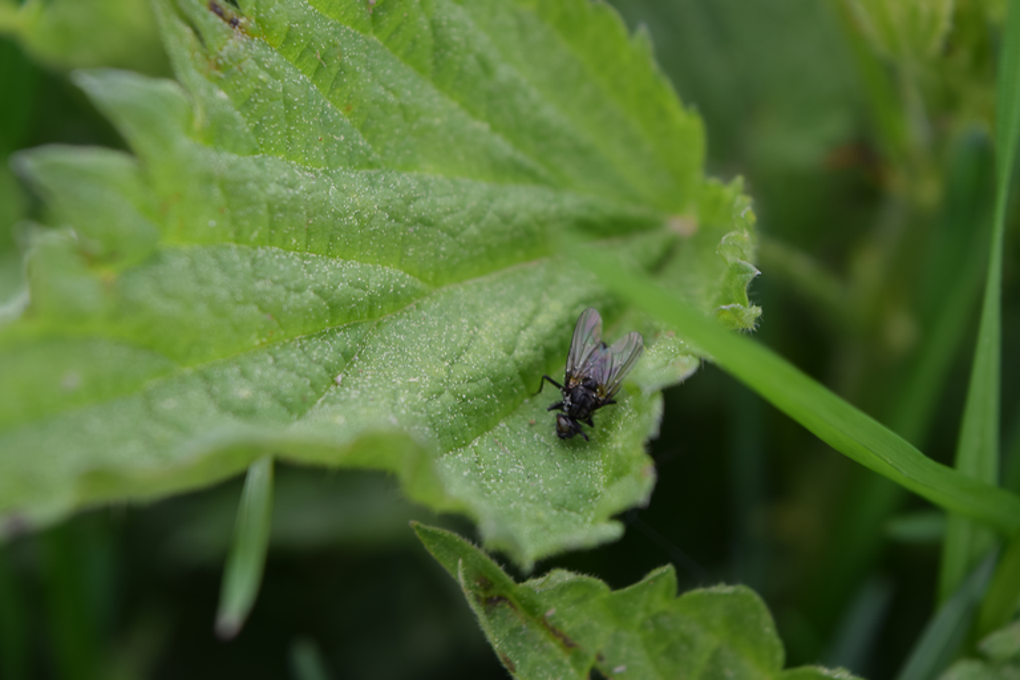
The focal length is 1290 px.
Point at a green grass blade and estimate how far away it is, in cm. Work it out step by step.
Position in the image: (247, 550)
Endpoints: (229, 638), (267, 456)
Apparent size = √((267 - 229)² + (638 - 456)²) = 186 px
Real size ≈ 1.3 cm
Distance from the camera = focal length · real size / apparent size = 1290 · 1.3 / 186 = 9.0 cm
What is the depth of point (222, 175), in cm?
10.0
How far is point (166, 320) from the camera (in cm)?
9.4
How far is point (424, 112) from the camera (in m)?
0.12
